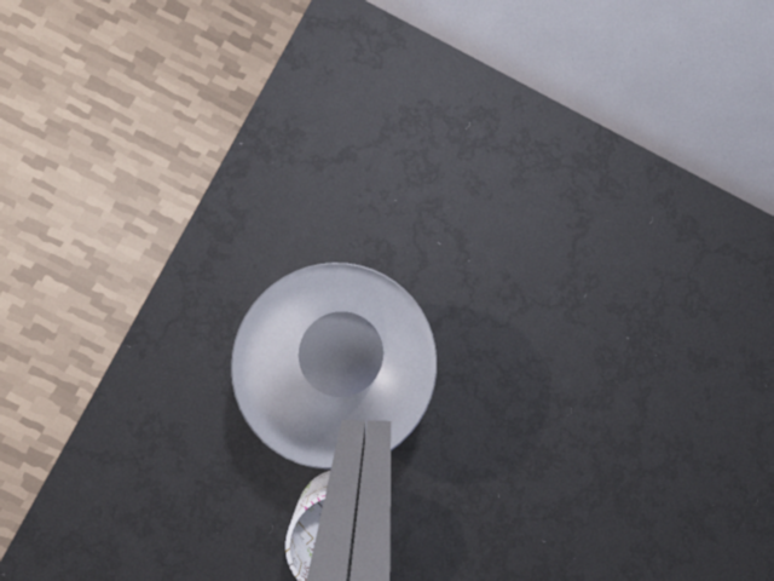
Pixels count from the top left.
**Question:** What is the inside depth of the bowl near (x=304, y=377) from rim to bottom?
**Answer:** ~61 mm

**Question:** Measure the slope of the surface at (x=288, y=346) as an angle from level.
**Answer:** ~46 degrees

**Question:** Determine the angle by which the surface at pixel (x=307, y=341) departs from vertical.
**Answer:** ~89 degrees

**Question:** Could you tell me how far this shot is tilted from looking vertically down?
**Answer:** ~5 degrees

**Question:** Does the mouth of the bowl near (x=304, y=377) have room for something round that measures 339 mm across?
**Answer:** No

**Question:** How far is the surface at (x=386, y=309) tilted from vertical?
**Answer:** ~38 degrees

